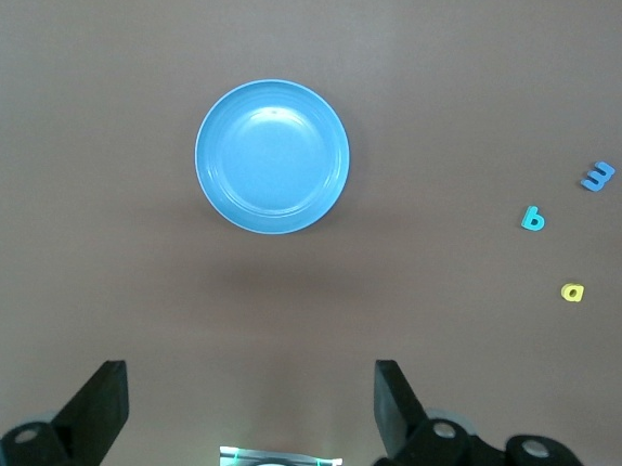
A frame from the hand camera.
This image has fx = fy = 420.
- Does the TCP fall short of the blue plate at (271, 143) after 860 mm along its heading? (yes/no)
- No.
- To point my fingers straight at the blue plate at (271, 143), up or down in my image? Reply in plain English.
- From the wrist cam's viewpoint, getting the tool on the blue plate at (271, 143) means going up.
